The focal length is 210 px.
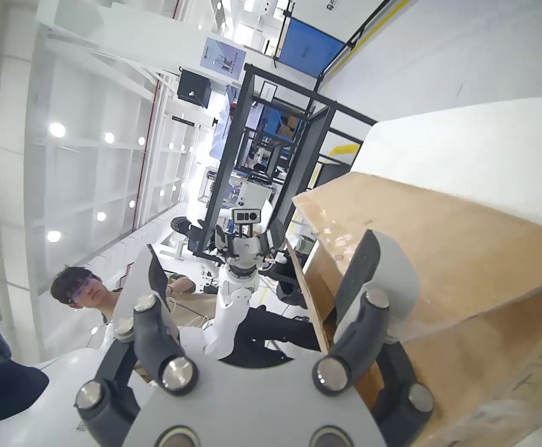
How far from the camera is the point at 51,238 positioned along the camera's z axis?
3.397 meters

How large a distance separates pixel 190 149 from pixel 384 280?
6.361m

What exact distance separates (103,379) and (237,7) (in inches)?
244.42

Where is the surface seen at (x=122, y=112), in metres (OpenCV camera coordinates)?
(-3.136, -2.330, 4.149)

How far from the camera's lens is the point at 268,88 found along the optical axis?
322.1 cm

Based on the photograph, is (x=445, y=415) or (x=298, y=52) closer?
(x=445, y=415)

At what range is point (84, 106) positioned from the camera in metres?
3.370

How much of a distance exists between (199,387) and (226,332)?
0.609 m

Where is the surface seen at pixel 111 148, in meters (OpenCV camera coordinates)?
(-3.344, -1.553, 4.137)

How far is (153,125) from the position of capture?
4.666 meters

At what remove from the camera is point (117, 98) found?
3.962 meters

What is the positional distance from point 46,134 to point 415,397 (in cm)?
477.9

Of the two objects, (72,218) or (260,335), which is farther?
(72,218)

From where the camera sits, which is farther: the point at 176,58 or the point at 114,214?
the point at 114,214

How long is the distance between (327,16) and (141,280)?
11.615 ft

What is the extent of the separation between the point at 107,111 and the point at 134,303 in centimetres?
540.1

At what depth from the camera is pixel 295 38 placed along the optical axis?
2.865m

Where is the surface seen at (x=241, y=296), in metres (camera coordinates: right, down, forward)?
(-0.074, 0.187, 0.509)

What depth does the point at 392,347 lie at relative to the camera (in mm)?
77

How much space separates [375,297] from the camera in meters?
0.072

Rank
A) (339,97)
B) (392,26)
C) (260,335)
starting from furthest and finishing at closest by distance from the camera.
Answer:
(339,97) > (392,26) > (260,335)

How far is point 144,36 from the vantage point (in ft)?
9.242

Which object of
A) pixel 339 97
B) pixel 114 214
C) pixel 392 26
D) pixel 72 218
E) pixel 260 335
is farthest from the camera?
pixel 114 214
